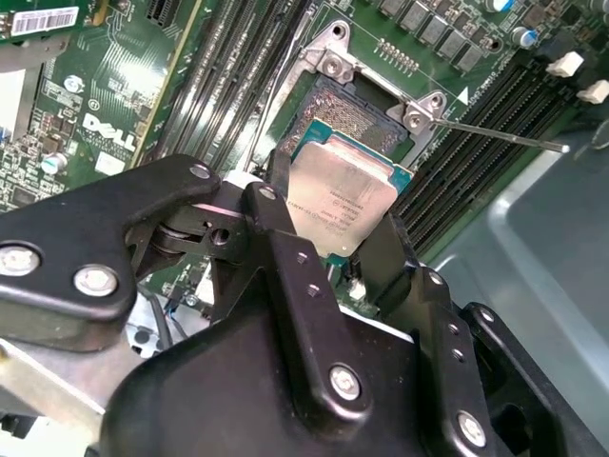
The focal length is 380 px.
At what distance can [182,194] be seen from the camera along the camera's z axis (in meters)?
0.093

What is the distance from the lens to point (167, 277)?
239 mm

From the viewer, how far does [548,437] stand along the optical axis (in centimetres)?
8.1

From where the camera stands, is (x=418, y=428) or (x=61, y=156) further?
(x=61, y=156)

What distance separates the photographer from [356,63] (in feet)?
0.540

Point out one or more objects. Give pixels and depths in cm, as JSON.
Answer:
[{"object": "cpu", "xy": [344, 195], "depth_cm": 14.5}, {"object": "open socket", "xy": [354, 107], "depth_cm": 17.7}]

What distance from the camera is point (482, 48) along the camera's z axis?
0.165 metres

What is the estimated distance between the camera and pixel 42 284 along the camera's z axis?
0.183 ft

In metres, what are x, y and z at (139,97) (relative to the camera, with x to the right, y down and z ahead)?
(-0.078, -0.061, 0.178)

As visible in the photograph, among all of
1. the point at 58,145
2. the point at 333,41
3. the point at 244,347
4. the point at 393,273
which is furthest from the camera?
the point at 58,145

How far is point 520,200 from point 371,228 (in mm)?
97

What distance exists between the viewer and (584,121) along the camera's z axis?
0.176m

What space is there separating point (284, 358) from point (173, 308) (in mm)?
186

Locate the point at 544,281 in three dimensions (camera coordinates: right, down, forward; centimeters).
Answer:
(10.4, 2.4, 16.1)

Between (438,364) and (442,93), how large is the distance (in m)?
0.137

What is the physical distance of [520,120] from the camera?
179 mm

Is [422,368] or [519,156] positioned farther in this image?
[519,156]

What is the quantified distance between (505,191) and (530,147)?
0.026 metres
